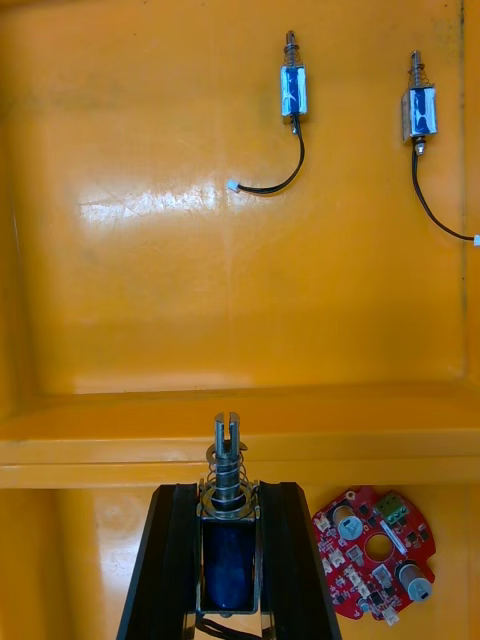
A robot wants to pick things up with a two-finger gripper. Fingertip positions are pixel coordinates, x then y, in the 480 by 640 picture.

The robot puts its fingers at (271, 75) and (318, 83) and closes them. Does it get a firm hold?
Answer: Yes

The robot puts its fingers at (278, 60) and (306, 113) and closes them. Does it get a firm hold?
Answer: No

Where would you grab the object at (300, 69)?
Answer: [[263, 89], [322, 85]]

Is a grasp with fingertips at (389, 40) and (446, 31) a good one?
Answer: No

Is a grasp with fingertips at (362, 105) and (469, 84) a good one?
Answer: Yes

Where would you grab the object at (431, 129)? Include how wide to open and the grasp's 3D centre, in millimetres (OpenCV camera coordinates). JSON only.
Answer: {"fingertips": [[384, 107], [448, 103]], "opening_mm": 38, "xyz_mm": [113, -125, 237]}

